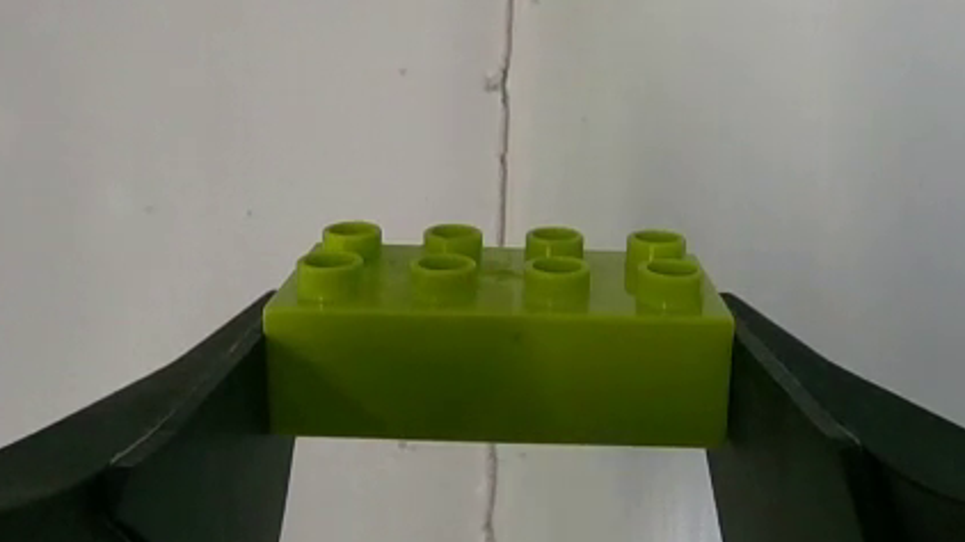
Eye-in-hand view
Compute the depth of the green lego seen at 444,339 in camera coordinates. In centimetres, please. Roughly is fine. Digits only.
12

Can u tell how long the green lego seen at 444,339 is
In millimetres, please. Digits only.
63

